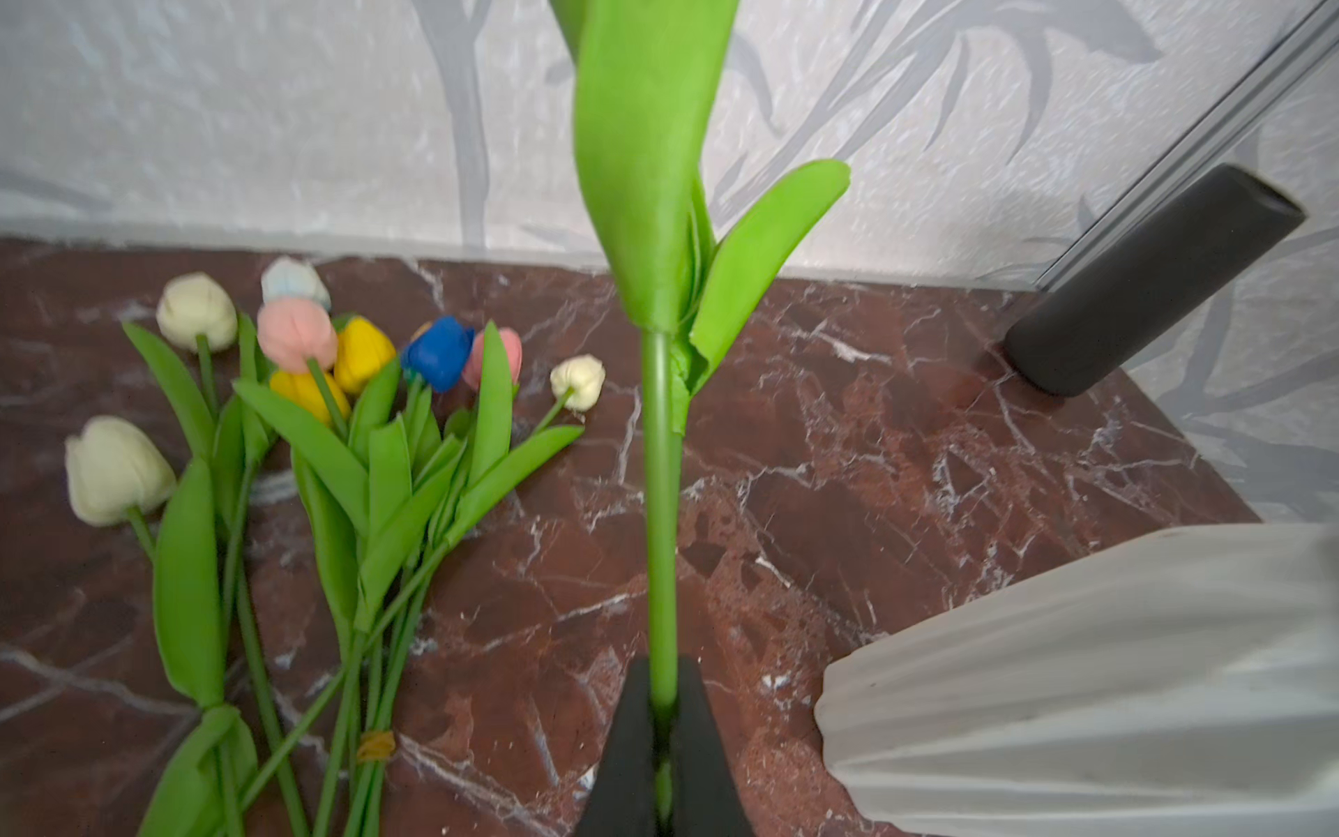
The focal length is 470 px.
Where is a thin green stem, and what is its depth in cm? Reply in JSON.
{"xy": [318, 373], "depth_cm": 25.8}
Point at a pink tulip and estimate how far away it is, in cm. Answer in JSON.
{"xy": [295, 333], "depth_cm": 25.2}
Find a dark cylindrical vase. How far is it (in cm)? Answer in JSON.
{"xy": [1220, 224], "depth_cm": 38.9}
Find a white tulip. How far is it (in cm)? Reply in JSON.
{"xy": [197, 309], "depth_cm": 27.9}
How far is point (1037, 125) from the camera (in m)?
0.506
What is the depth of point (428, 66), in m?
0.329
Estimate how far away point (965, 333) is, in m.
0.551
